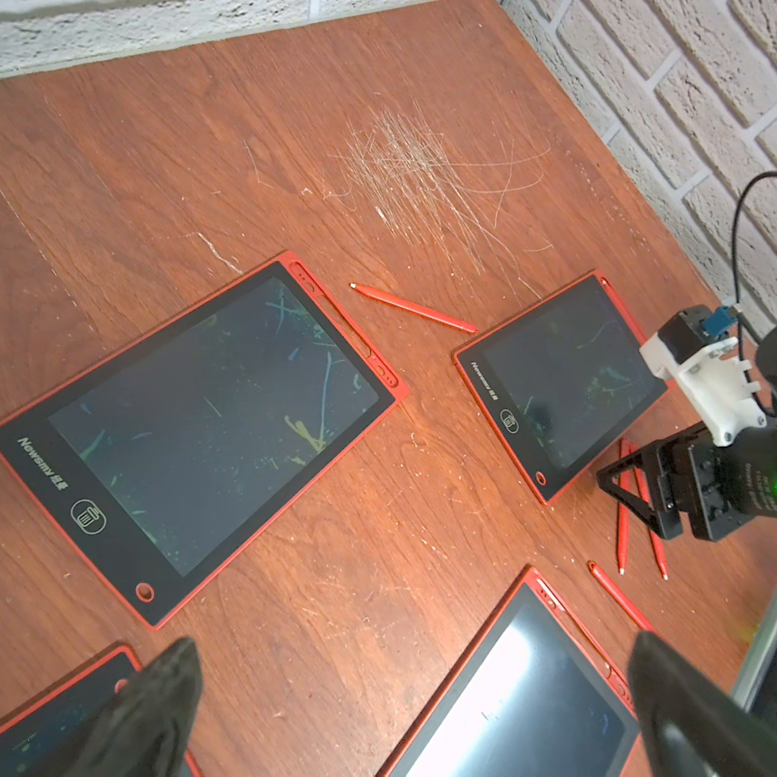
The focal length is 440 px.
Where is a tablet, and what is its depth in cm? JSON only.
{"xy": [163, 454], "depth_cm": 27.4}
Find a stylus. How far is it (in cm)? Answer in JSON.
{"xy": [370, 292], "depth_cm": 35.9}
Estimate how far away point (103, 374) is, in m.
0.28
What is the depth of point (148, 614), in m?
0.25
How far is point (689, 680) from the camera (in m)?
0.08
